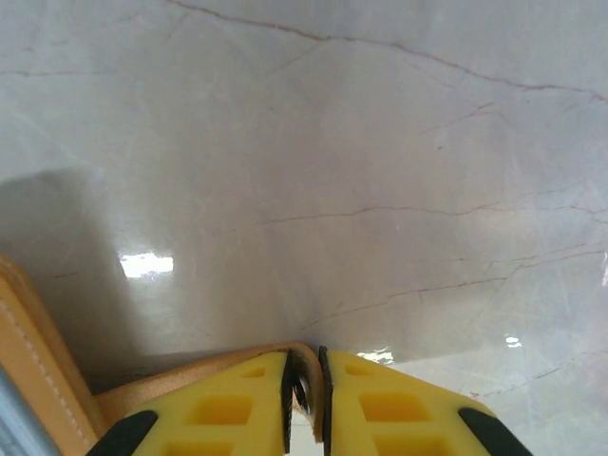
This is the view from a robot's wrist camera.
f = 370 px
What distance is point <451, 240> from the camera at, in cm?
It's roughly 8.3 cm from the lens.

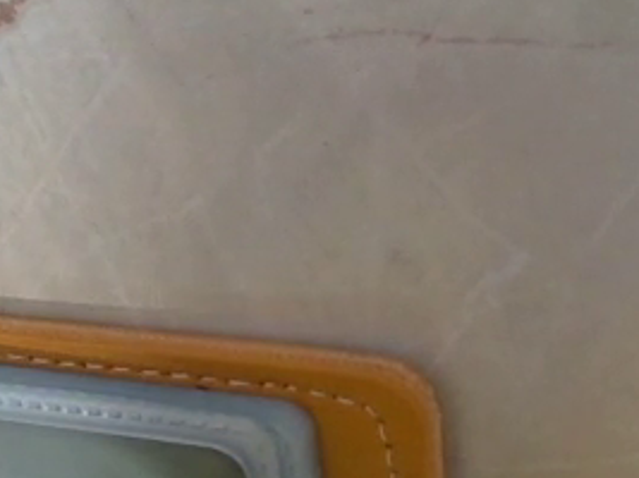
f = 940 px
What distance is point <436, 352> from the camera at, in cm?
It's roughly 8.0 cm from the lens.

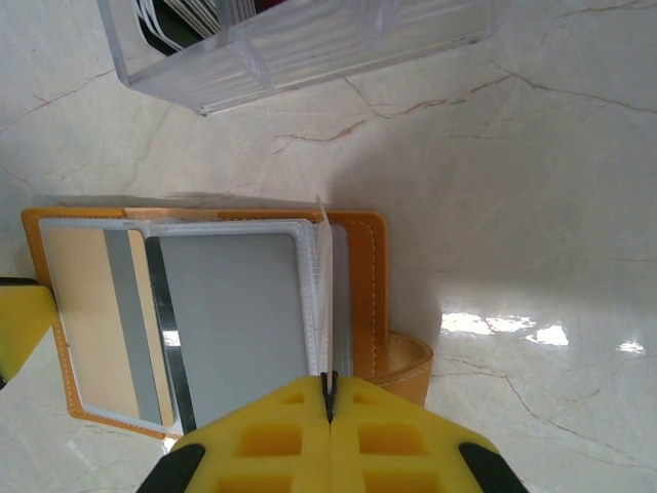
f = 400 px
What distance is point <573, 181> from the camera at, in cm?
It's roughly 10.2 cm from the lens.

